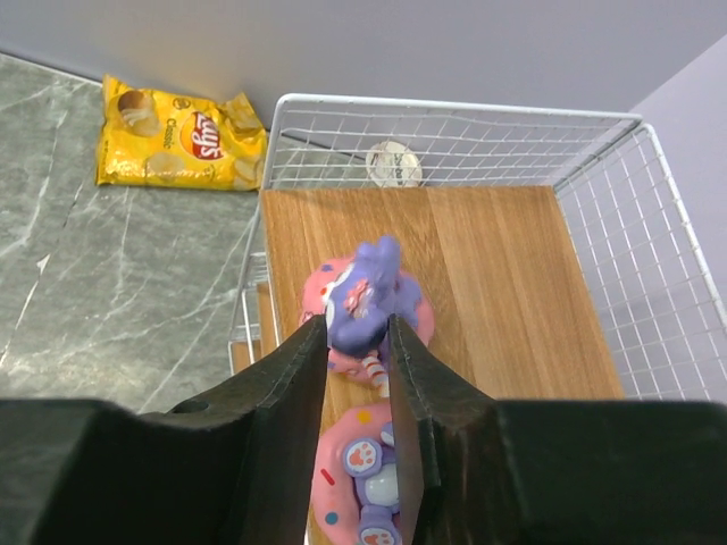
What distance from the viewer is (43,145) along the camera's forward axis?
61.0 centimetres

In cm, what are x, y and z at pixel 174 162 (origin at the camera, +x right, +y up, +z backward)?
(-28.0, 15.2, -62.9)

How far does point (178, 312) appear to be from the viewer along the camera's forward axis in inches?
23.20

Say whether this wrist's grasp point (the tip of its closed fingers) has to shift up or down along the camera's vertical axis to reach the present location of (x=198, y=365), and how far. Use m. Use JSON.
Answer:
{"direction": "down", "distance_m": 0.105}

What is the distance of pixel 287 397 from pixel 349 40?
1.828 feet

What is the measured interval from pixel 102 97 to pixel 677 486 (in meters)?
0.81

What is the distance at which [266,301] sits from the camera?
37.6 cm

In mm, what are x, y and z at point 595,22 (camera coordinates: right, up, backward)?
(233, 258, -459)

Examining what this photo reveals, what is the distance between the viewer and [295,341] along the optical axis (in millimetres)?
116

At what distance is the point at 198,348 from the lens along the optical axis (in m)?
0.58

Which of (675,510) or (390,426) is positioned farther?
(390,426)

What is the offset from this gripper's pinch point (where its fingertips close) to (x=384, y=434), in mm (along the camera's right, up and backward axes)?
(10, -47, -28)

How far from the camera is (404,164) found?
72.1cm

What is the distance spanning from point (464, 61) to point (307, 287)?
456 millimetres

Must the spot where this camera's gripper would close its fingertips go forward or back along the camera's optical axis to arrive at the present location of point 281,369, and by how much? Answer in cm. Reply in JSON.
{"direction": "back", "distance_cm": 5.4}

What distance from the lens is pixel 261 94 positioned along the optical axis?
662 millimetres

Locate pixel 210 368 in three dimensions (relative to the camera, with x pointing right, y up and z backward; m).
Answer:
(-0.210, -0.128, -0.578)

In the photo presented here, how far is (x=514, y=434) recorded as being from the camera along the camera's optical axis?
3.2 centimetres

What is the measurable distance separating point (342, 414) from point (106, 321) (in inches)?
19.34

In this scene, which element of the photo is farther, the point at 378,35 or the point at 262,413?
the point at 378,35

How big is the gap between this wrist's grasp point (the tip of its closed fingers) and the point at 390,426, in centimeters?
5.6

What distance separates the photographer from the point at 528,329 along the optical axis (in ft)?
0.82

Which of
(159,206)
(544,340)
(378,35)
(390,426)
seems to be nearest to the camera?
(390,426)

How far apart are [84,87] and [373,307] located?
2.365ft

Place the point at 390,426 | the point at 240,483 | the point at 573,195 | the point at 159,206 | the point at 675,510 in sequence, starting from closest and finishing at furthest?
the point at 675,510
the point at 240,483
the point at 390,426
the point at 573,195
the point at 159,206

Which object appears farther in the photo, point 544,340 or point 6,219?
point 6,219

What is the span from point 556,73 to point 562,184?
1.000ft
